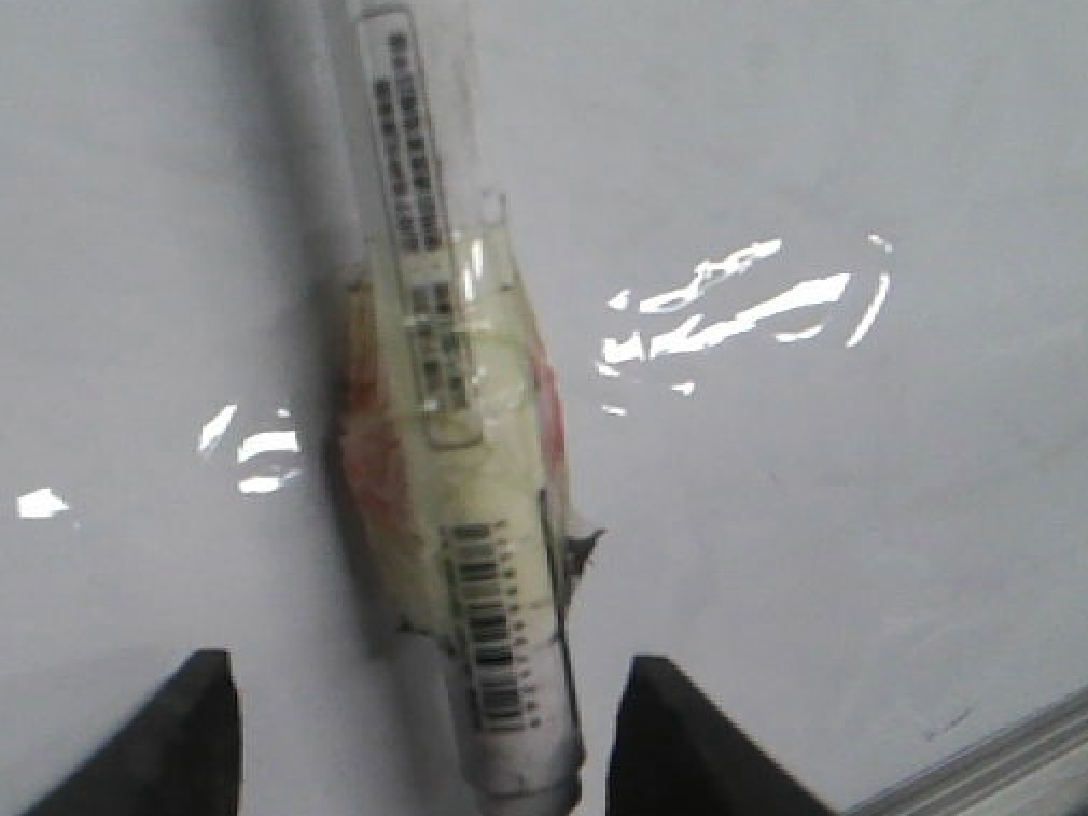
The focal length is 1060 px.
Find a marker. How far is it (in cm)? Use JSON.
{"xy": [453, 435], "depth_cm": 11.6}
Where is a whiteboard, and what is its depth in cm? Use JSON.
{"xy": [811, 188], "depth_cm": 16.6}
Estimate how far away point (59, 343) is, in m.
0.123
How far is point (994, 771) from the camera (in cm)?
18.4
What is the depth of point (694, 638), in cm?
16.2
